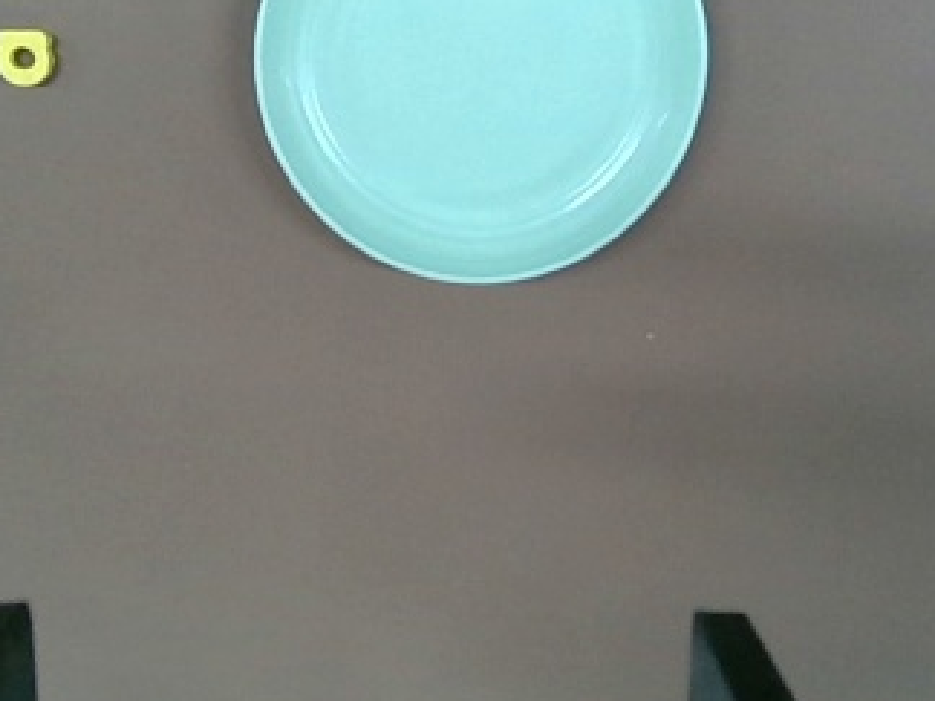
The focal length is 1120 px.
camera-to-blue plate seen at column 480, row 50 distance: 50.6cm
Vertical TCP aim correction toward the blue plate (wrist cam): Up
left/right shift for the blue plate: 3.0cm to the right
